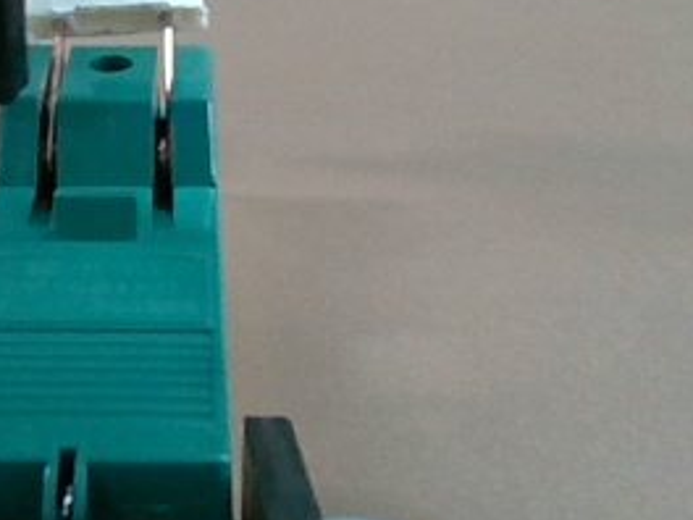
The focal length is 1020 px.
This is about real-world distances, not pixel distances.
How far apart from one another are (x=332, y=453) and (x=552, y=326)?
0.06 meters

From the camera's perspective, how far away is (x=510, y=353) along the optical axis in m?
0.21

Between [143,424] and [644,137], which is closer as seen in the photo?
[143,424]

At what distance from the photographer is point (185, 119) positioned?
186 mm

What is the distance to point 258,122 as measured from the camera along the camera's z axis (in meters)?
0.28

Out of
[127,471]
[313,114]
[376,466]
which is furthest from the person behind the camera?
[313,114]

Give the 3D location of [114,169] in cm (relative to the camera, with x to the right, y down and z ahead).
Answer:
(-4.3, -1.7, 18.4)

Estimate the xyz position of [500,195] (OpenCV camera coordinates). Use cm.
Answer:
(3.7, -1.6, 25.9)

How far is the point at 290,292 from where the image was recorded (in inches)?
8.57

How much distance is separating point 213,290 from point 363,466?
0.04 meters

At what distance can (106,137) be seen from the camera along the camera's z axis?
183 mm

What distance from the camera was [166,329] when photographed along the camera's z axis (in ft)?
0.51

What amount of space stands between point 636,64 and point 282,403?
0.20 meters

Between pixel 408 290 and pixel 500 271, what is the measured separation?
0.02 m

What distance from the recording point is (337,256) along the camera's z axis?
0.758ft

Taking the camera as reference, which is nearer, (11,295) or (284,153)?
(11,295)

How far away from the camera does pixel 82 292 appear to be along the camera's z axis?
6.33 inches
